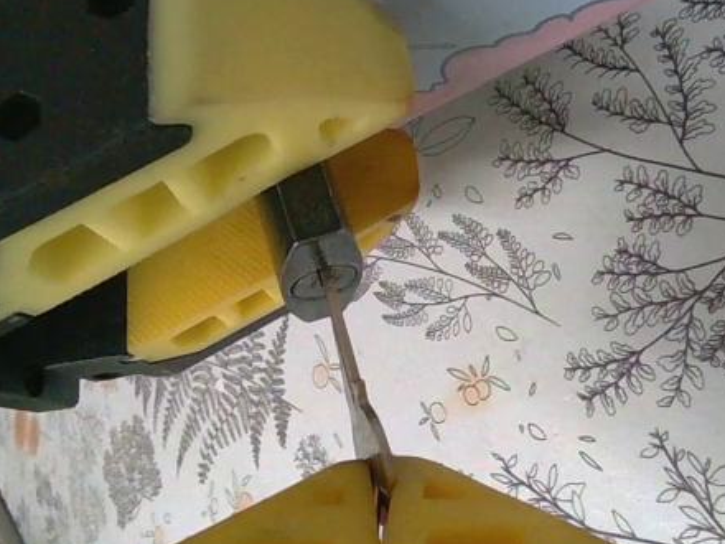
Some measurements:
1. In this photo, does the point at (83,350) lie less than 30 centimetres from the point the shot was taken from? Reply YES or NO.
YES
2. Of the point at (681,393) and the point at (330,351), which is a longer way from the camera?
the point at (330,351)
3. Determine whether the point at (699,434) is positioned farther from the camera than the point at (341,455). Reply YES or NO.
NO
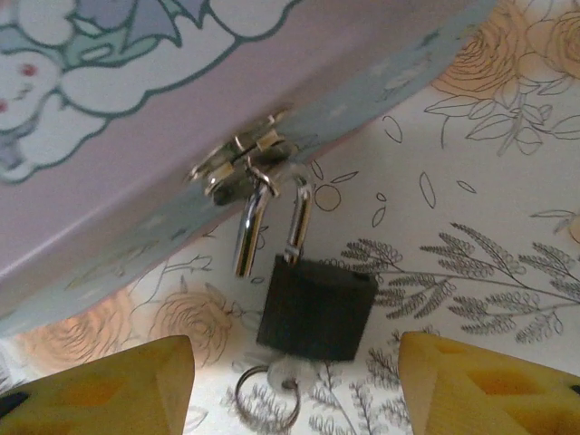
4. In this photo, does the point at (298,403) lie less than 30 centimetres from the point the shot was taken from? Reply YES or NO.
YES
